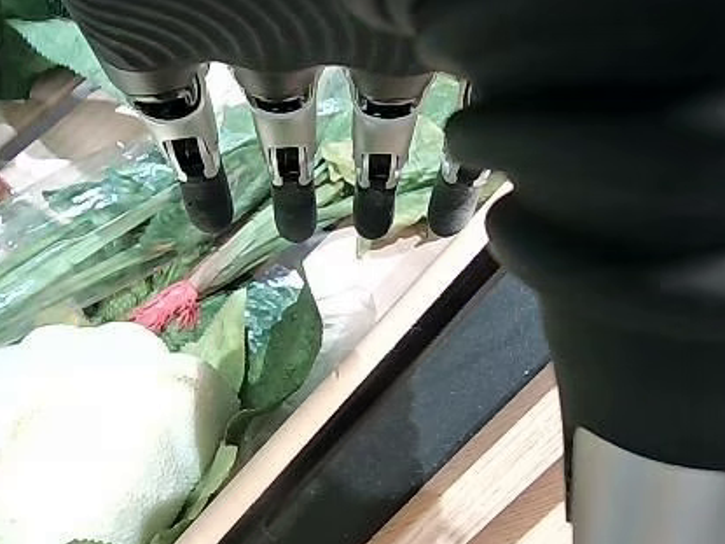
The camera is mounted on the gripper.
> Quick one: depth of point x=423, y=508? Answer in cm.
approximately 19.2 centimeters
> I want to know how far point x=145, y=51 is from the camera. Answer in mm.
approximately 90 millimeters
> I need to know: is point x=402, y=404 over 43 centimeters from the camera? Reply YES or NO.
NO
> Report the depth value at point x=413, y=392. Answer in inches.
approximately 7.9 inches
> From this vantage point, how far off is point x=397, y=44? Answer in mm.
approximately 82 millimeters
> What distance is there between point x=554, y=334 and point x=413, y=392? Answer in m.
approximately 0.129 meters
